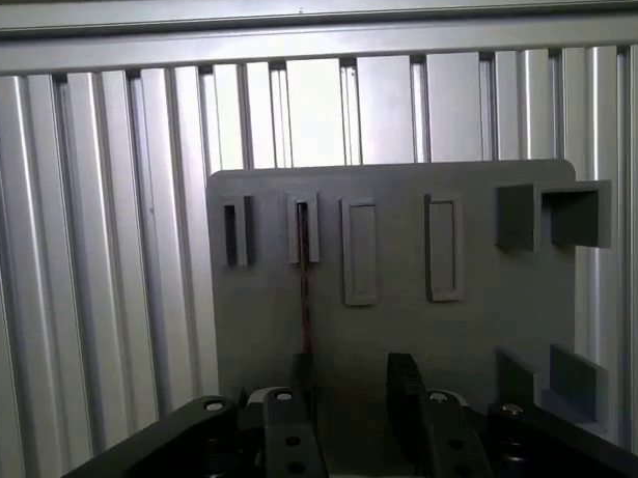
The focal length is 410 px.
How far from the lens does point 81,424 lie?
0.771 feet

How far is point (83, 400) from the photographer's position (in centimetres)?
23.4

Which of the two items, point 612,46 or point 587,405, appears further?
point 612,46

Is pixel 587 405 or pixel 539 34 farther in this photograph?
pixel 539 34

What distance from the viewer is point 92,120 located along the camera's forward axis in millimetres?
224

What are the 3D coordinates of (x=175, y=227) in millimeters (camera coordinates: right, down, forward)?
(-80, -6, 230)

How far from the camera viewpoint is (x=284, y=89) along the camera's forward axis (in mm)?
229

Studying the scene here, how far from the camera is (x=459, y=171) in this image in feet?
0.738

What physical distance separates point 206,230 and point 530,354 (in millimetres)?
198

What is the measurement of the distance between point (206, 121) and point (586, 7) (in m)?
0.225

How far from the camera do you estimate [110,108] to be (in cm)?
22.5

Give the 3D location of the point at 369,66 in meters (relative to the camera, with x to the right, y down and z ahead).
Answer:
(0.028, -0.096, 0.227)

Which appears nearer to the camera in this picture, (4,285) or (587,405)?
(587,405)

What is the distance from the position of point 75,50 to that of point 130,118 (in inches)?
1.81

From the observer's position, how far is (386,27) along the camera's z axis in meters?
0.233

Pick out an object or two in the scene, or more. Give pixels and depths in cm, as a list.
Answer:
- slatted table (111, 249): 23.0 cm
- grey tray (473, 320): 23.2 cm

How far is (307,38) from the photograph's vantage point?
22.5 cm

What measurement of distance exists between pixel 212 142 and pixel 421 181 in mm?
118
